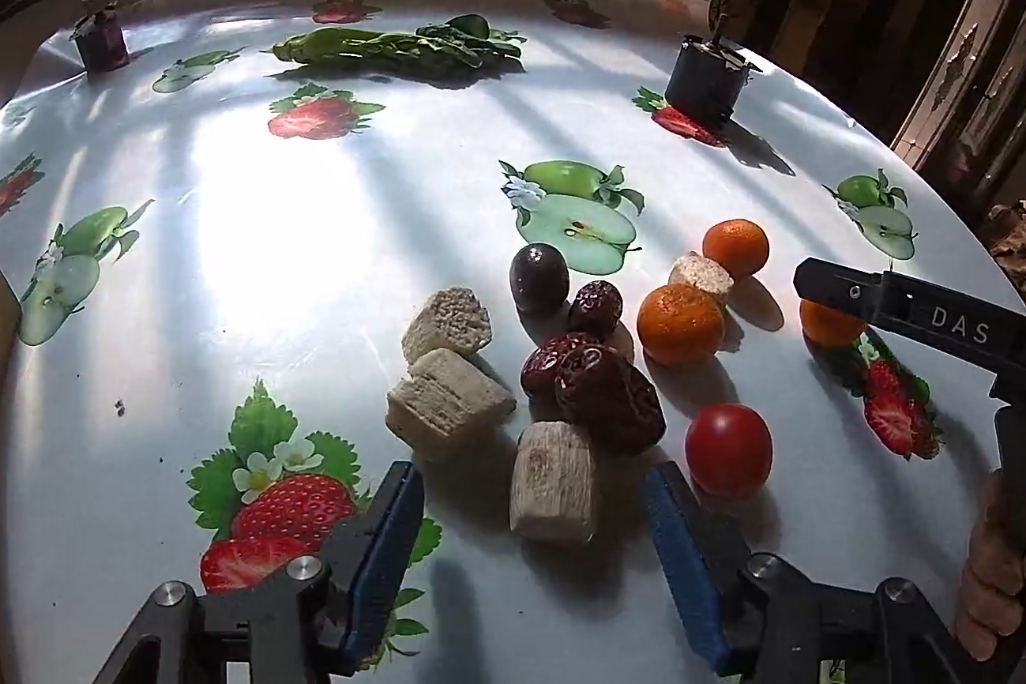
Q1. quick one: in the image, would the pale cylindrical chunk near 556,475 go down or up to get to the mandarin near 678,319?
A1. up

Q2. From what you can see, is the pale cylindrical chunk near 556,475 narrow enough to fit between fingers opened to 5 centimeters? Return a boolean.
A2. True

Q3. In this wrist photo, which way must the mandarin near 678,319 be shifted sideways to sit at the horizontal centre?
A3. left

